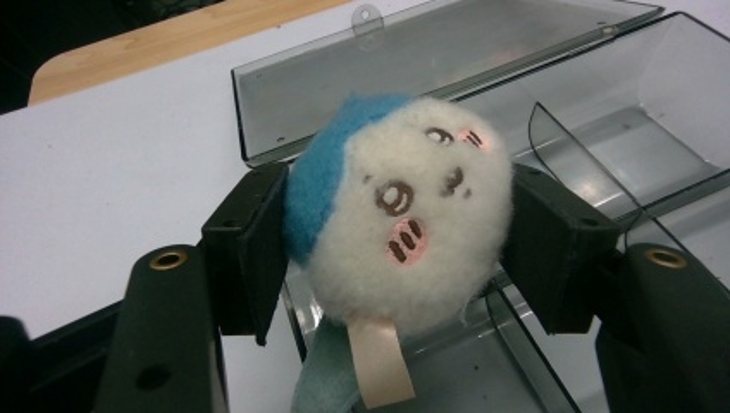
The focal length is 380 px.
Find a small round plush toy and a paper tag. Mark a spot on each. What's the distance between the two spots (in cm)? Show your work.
Small round plush toy: at (405, 210), depth ≈ 7.6 cm
Paper tag: at (379, 362), depth ≈ 7.6 cm
Offset across the image ≈ 3.1 cm
Depth offset = 7.6 − 7.6 = 0.0 cm
Total distance = √(offset across the image² + depth offset²) = √(3.1² + 0.0²) = 3.1 cm
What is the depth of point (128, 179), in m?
0.20
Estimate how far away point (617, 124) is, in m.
0.18
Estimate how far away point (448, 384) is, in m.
0.13
